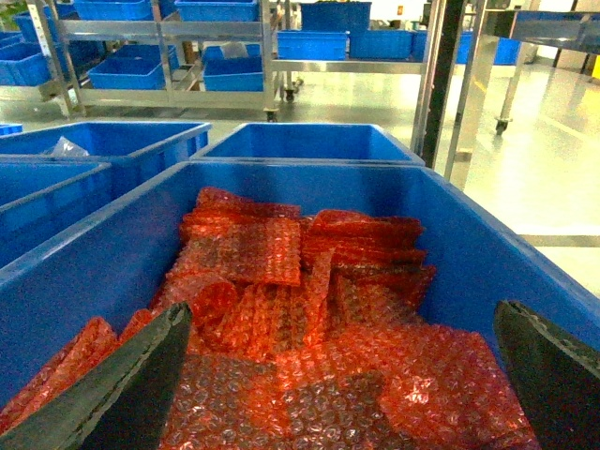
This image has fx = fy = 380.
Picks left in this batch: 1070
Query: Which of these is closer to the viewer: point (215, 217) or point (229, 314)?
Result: Point (229, 314).
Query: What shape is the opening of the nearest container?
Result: Rectangular
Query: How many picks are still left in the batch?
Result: There are 1070 picks left in the batch.
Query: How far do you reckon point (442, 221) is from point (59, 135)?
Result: Best guess: 903 mm.
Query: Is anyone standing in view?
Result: No, nobody in view.
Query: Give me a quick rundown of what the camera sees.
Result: A large blue bin in front holds a pile of red bubble wrap pieces, with dark gripper fingers at both lower edges of the view. More blue bins sit behind it and on metal racks in the background. The floor is pale and shiny.
